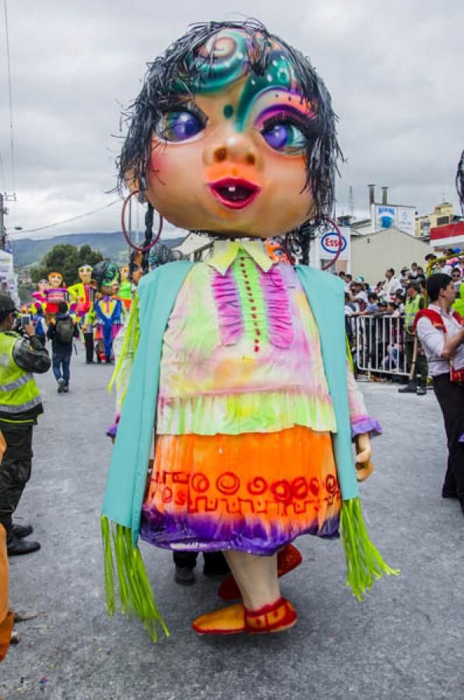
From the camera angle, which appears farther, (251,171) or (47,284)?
(47,284)

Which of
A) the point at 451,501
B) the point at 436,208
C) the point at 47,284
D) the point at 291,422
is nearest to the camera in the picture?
the point at 291,422

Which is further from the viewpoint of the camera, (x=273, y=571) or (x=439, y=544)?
(x=439, y=544)

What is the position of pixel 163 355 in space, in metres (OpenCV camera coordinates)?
(-0.24, 0.02, 2.09)

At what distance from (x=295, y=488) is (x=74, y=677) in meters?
0.99

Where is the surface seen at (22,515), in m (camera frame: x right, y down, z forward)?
(-1.27, 1.00, 3.62)

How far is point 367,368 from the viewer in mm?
9484

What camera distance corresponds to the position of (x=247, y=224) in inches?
86.5

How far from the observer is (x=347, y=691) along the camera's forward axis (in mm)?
1898

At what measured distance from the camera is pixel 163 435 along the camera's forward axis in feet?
6.67

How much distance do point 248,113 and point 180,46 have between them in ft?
1.19

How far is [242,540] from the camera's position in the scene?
1.92m

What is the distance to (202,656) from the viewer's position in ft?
6.91

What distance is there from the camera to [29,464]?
10.6 ft

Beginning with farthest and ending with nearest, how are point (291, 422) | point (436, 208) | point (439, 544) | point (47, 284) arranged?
point (436, 208)
point (47, 284)
point (439, 544)
point (291, 422)

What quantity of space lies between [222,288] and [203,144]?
0.51 metres

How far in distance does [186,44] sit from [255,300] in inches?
37.1

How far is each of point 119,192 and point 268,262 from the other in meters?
0.70

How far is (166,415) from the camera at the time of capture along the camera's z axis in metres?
2.04

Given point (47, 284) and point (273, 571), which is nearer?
point (273, 571)

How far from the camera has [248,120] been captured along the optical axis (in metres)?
2.10

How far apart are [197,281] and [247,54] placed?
797mm

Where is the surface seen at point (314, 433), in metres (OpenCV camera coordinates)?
(0.28, 0.29, 2.04)
